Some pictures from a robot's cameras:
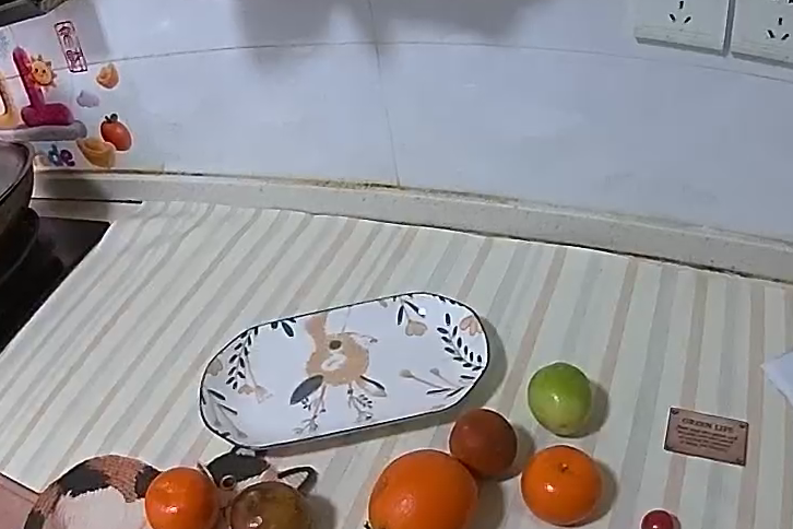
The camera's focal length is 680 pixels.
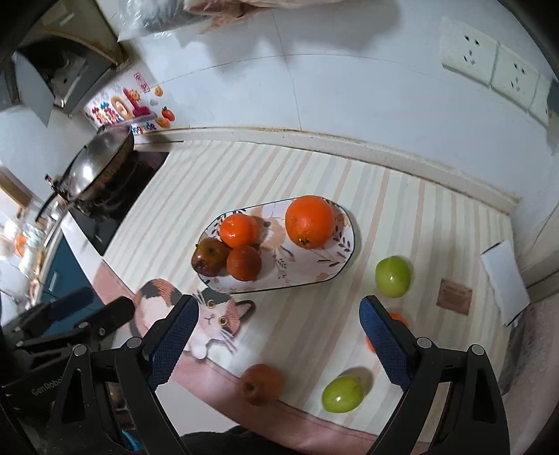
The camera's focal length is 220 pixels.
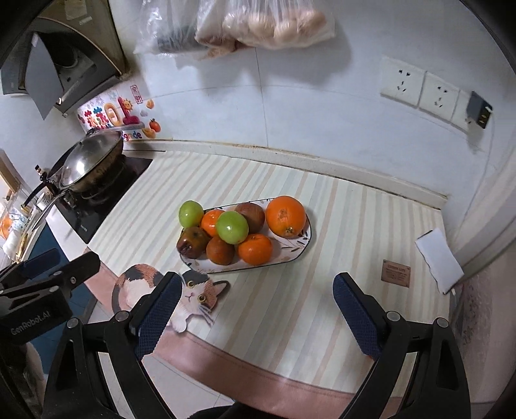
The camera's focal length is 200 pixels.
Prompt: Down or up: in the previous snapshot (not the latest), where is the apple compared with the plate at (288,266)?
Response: down

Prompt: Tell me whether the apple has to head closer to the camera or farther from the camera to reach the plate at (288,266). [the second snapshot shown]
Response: farther

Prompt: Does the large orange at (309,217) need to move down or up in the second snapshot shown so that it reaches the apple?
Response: down

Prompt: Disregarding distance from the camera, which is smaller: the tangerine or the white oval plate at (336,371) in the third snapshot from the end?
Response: tangerine

